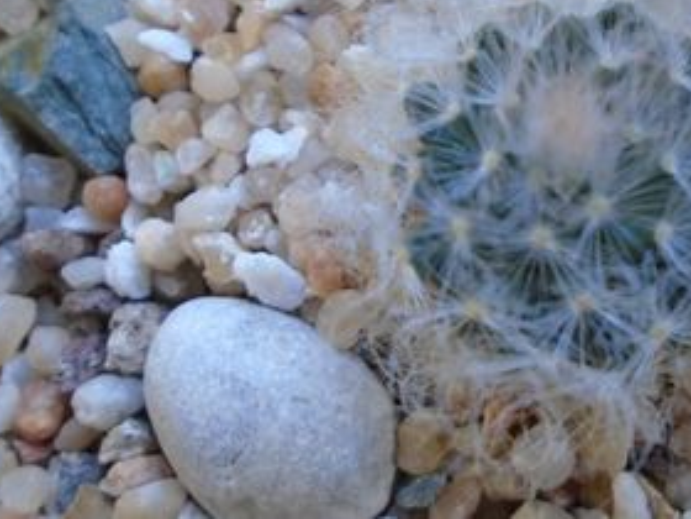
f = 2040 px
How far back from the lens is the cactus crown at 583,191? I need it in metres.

0.151m.

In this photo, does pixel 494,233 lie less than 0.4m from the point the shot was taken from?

Yes.

